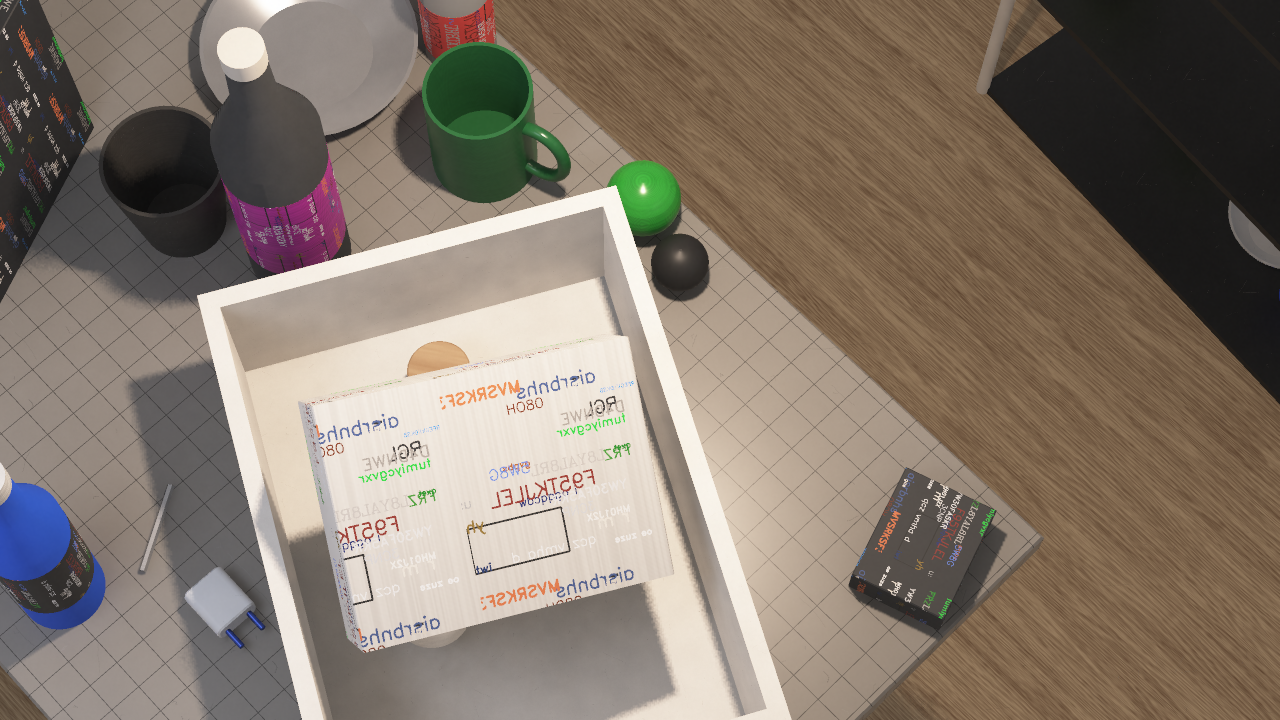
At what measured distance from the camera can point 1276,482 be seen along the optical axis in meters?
2.672

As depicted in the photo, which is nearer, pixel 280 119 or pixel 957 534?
pixel 280 119

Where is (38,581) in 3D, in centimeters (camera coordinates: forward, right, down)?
(154.4, -39.6, 14.6)

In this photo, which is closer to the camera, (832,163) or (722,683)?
(722,683)

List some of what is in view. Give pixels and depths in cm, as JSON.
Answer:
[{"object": "box", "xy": [922, 548], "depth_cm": 164.2}, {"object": "mug", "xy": [481, 106], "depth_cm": 179.4}]

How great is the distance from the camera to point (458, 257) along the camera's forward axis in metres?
1.647

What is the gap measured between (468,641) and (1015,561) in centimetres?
39.2

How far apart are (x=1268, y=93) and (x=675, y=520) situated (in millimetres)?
1180

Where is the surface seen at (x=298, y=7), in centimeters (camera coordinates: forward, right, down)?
(183.3, -26.7, -27.6)

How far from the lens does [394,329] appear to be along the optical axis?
1.725m

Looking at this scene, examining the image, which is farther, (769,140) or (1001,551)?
(769,140)

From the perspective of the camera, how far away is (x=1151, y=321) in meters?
2.747

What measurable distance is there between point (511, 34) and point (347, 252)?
1193 mm

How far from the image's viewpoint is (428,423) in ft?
4.905

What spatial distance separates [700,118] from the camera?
2.846 m

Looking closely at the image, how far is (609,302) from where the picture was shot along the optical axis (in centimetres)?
174.0

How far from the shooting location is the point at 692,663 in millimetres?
1635

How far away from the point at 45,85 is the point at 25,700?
1076mm
